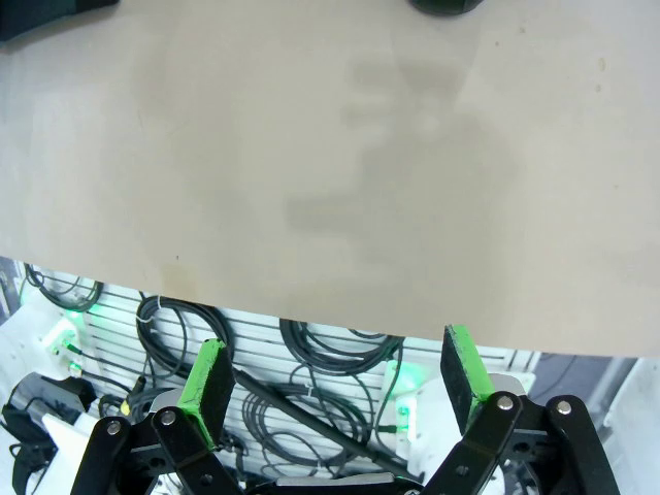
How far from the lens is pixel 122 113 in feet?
1.016

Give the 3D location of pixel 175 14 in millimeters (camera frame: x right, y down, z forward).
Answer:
(-138, -218, 264)

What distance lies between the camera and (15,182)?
0.368 meters

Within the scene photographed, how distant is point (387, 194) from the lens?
304mm

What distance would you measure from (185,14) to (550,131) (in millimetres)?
327

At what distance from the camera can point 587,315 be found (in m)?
0.315

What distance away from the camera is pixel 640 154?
24.3cm

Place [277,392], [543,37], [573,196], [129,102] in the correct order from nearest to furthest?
1. [543,37]
2. [573,196]
3. [129,102]
4. [277,392]

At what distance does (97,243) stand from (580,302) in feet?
1.731

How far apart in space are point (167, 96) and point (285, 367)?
44.5cm

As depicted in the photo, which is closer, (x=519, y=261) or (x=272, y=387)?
(x=519, y=261)

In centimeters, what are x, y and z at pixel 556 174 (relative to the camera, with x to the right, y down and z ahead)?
(19.1, -7.1, 27.0)

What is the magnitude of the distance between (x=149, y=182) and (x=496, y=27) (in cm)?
34.2

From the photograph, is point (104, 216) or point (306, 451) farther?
point (306, 451)

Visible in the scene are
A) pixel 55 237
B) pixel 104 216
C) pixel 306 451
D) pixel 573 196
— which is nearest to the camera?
pixel 573 196

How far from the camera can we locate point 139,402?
2.094 feet

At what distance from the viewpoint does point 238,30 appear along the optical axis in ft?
0.869

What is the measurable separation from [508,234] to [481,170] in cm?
6.2

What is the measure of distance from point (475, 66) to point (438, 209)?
0.123 meters

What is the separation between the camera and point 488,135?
0.883ft

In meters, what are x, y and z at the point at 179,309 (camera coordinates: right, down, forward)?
(-0.245, 0.084, 0.575)

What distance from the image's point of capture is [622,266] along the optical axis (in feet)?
0.943

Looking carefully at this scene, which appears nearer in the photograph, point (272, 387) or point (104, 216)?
point (104, 216)
